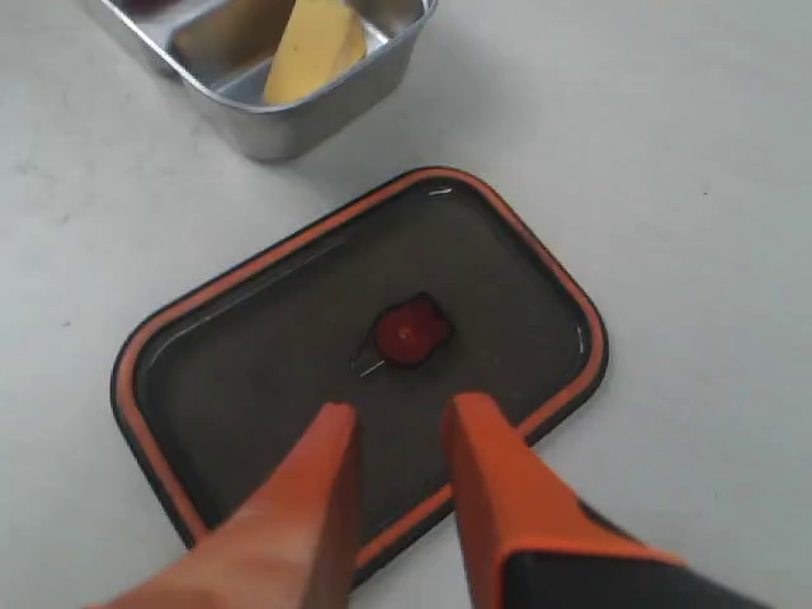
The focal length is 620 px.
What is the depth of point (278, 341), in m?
0.307
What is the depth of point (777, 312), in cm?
35.4
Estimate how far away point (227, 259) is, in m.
0.326
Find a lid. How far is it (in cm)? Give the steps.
Pixel: (419, 297)
Endpoints: (163, 502), (561, 266)
Apparent span = √((561 − 163)² + (502 − 266)²) = 463 px
Physical span ≈ 22.2 cm
Depth = focal length × physical span / apparent span = 620 × 22.2 / 463 = 29.7 cm
